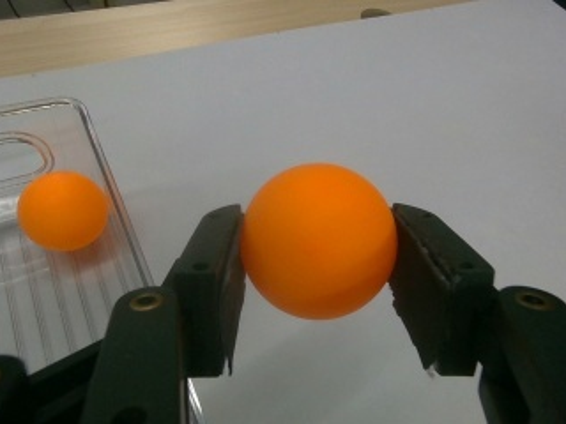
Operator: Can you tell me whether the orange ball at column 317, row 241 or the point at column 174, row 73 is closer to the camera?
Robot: The orange ball at column 317, row 241
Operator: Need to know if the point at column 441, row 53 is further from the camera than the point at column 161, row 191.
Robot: Yes
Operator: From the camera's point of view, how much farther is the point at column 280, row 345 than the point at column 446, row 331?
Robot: 5.1 inches
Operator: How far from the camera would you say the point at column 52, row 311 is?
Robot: 7.3 inches
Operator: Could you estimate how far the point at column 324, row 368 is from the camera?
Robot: 7.8 inches
